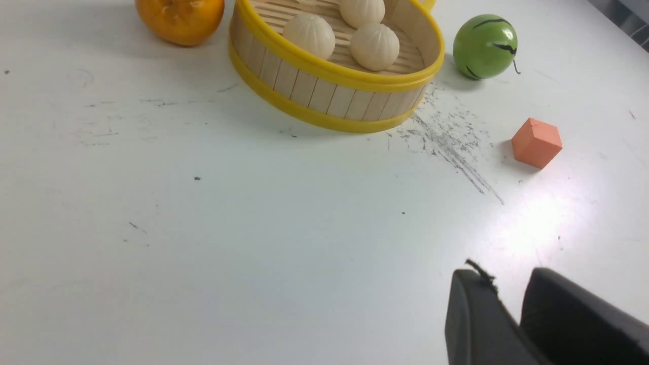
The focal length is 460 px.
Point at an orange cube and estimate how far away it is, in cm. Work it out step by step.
Position in the image: (537, 145)
Endpoints: (514, 134), (558, 151)
Span in pixels = √((558 - 514)² + (151 - 134)²) = 47 px
Real span ≈ 4.9 cm
Depth = focal length · real span / span in pixels = 460 · 4.9 / 47 = 48.0 cm
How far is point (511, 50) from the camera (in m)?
0.549
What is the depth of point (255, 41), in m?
0.421
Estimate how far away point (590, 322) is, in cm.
9.2
